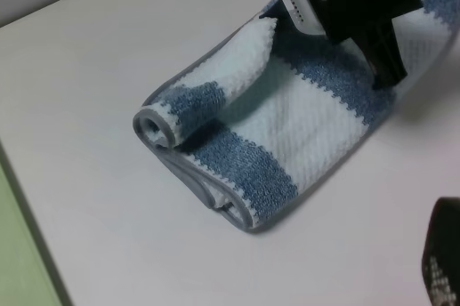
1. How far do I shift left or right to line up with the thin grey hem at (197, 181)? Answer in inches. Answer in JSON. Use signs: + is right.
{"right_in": 0.5}
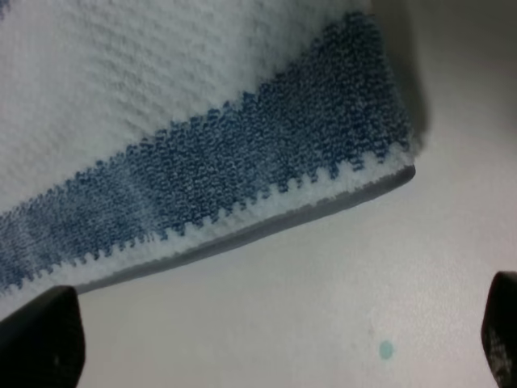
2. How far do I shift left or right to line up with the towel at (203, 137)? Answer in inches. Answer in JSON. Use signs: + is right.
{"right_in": -1.2}
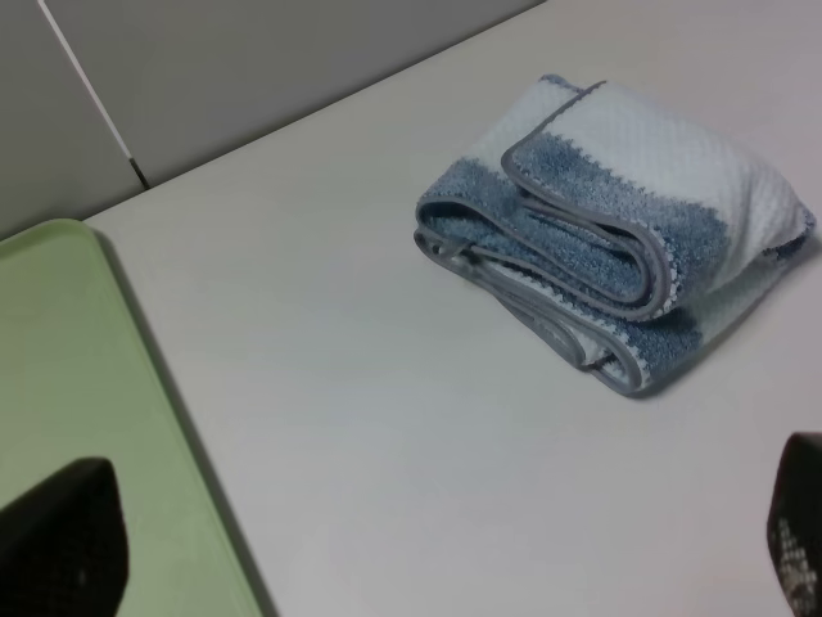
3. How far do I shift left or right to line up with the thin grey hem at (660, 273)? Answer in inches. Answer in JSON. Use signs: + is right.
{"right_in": 5.0}
